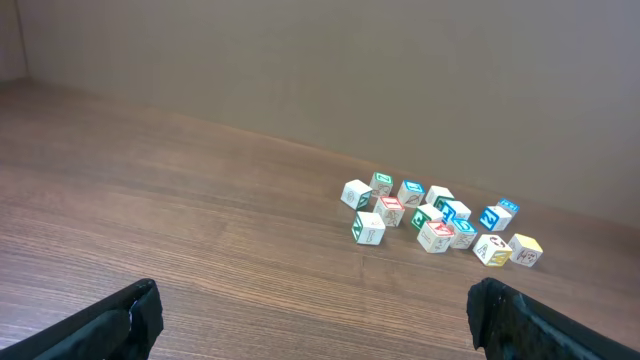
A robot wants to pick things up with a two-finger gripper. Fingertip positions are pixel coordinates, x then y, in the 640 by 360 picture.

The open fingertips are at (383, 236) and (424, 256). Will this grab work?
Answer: No

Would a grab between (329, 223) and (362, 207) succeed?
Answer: No

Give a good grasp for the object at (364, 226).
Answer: [[349, 220], [387, 240]]

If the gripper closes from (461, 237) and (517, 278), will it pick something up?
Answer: No

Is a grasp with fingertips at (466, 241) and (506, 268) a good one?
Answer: No

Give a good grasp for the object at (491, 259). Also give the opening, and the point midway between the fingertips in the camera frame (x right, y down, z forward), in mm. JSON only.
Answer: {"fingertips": [[475, 260], [512, 262]], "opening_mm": 62, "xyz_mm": [230, 108, 430]}

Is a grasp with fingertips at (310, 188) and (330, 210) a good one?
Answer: No

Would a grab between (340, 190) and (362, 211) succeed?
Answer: Yes

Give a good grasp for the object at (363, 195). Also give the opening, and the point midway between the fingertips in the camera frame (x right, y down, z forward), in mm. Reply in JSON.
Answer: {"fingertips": [[330, 196], [374, 198]], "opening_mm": 73, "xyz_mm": [47, 25, 485]}

